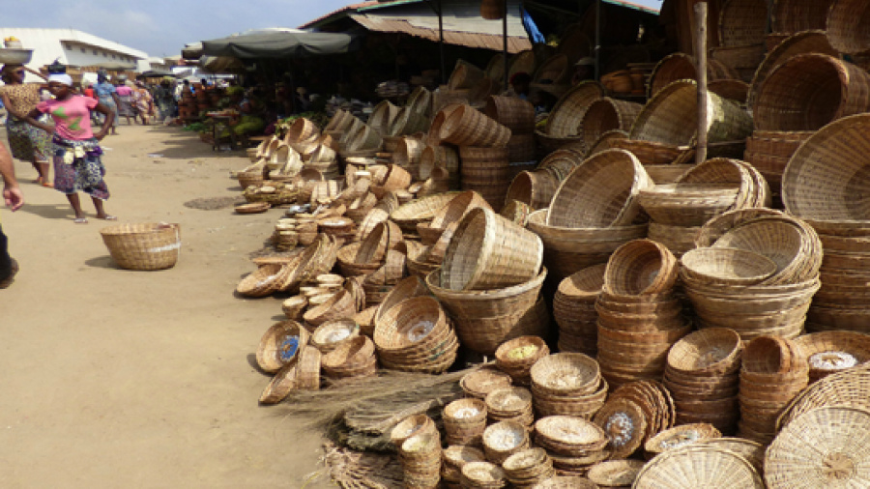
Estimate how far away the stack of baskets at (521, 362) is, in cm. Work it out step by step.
Edges: (542, 339), (513, 381)
Real span ≈ 26.9 cm
Apparent span = √((542 − 513)² + (381 − 339)²) = 51 px
Focal length ≈ 590 px
Distance = focal length × real span / apparent span = 590 × 26.9 / 51 = 311.2 cm
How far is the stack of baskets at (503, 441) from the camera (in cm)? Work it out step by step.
Edges: (484, 453), (526, 427)
Real span ≈ 22.2 cm
Apparent span = √((526 − 484)² + (453 − 427)²) = 49 px
Distance = focal length × real span / apparent span = 590 × 22.2 / 49 = 267.3 cm
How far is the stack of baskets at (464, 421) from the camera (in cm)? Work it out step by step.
Edges: (464, 397), (464, 445)
Real span ≈ 21.9 cm
Apparent span = 445 − 397 = 48 px
Distance = focal length × real span / apparent span = 590 × 21.9 / 48 = 269.2 cm
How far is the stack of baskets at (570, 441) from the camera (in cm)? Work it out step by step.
Edges: (533, 442), (607, 442)
Real span ≈ 31.3 cm
Apparent span = 607 − 533 = 74 px
Distance = focal length × real span / apparent span = 590 × 31.3 / 74 = 249.6 cm
